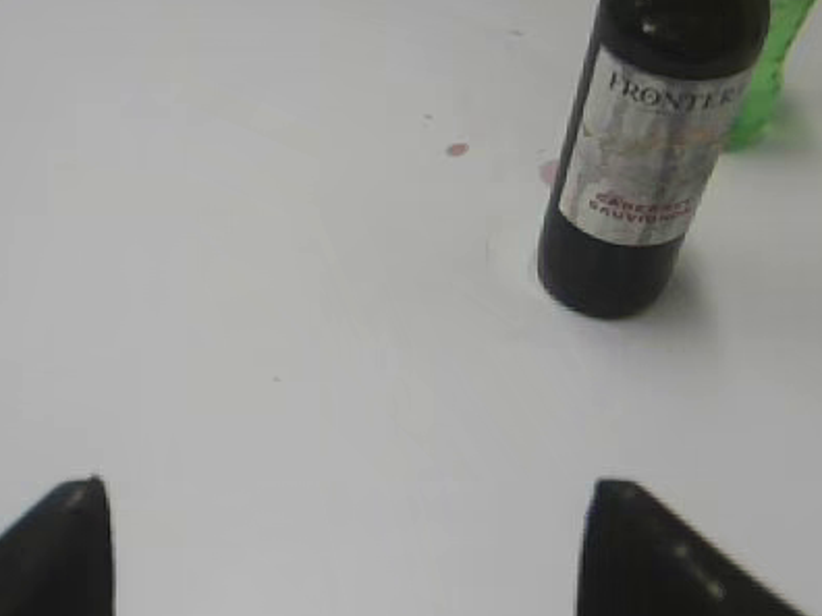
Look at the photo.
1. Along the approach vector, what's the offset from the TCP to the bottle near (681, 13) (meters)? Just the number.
0.258
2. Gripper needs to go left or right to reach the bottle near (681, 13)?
right
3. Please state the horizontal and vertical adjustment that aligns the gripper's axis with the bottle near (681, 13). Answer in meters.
right by 0.117 / up by 0.037
